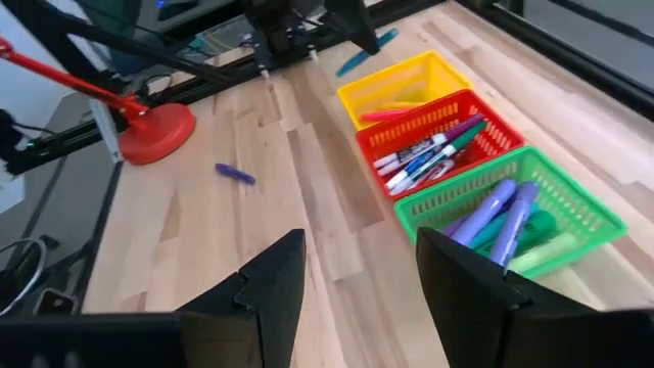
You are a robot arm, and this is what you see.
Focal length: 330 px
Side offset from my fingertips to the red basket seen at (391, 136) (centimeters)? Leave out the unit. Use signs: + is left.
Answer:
-6.3
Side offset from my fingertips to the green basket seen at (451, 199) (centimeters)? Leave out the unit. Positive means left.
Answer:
-10.9
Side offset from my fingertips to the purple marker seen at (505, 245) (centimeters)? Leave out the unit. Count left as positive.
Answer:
-14.1
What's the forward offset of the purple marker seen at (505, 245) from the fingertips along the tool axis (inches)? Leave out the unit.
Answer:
6.2
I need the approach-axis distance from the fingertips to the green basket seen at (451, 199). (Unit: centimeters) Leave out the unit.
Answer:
21.3
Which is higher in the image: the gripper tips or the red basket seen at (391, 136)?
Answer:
the red basket seen at (391, 136)
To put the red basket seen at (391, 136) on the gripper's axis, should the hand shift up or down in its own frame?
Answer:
down
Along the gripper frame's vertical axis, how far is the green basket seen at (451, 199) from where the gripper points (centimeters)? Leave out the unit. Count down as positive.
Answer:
7.8
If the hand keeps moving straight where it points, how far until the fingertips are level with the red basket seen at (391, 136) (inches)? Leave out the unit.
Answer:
12.4
